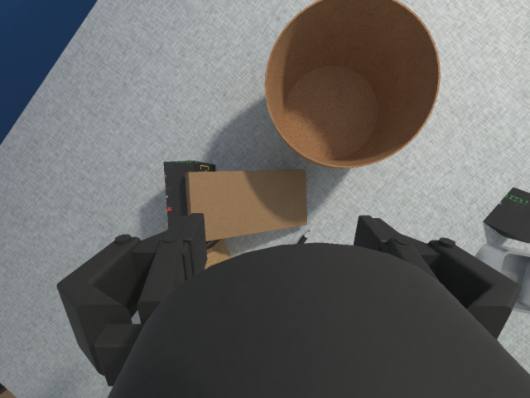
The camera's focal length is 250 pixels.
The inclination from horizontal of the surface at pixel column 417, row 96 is 86°.
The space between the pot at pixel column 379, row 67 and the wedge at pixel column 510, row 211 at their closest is 21 centimetres.
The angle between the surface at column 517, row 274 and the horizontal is 0°.
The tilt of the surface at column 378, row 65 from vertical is 12°.
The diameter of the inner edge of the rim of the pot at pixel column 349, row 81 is 18 centimetres.
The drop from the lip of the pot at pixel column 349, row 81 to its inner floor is 13 centimetres.
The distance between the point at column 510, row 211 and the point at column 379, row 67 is 29 centimetres.
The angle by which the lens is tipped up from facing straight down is 7°.
